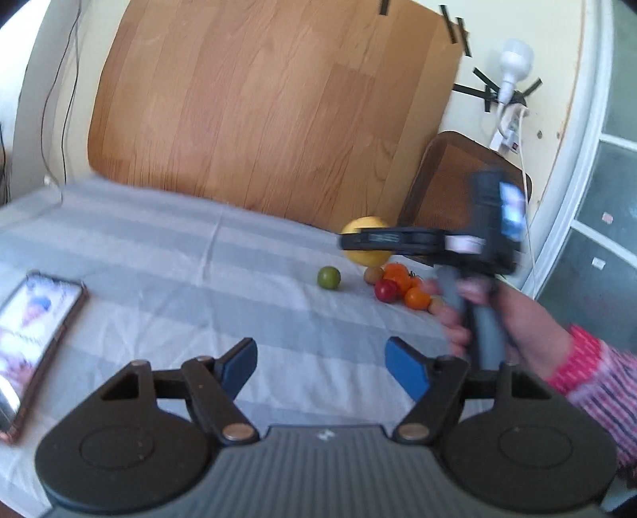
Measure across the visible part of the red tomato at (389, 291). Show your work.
True size ≈ 3.3 cm
Edge pixels: (374, 291), (399, 291)
Size in pixels = 399 - 374 = 25 px
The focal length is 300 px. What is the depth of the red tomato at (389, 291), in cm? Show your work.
Depth = focal length * true size / size in pixels = 300 * 3.3 / 25 = 39.6 cm
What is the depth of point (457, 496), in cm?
3.9
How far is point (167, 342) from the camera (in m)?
0.205
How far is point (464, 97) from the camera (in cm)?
53.4
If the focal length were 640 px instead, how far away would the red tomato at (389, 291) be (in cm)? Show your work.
Depth = focal length * true size / size in pixels = 640 * 3.3 / 25 = 84.5 cm
